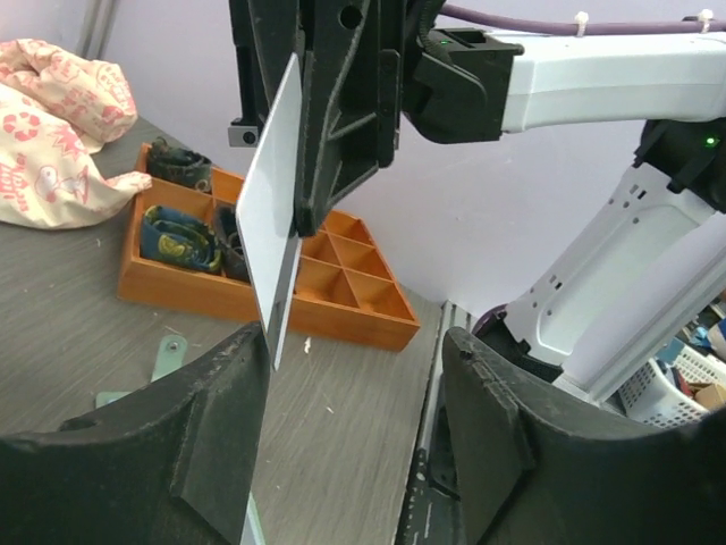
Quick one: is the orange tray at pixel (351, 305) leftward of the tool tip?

Yep

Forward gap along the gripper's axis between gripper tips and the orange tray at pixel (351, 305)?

27.3 centimeters

